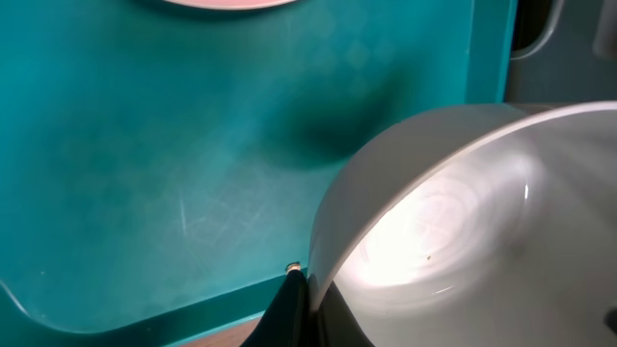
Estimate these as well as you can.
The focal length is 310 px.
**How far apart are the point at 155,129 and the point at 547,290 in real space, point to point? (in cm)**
Roughly 18.6 cm

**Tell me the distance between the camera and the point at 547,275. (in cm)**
Roughly 12.8 cm

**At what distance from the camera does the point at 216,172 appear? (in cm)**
Roughly 16.6 cm

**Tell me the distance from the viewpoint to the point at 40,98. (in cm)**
Roughly 13.1 cm

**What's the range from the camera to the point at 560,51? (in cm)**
Roughly 15.9 cm

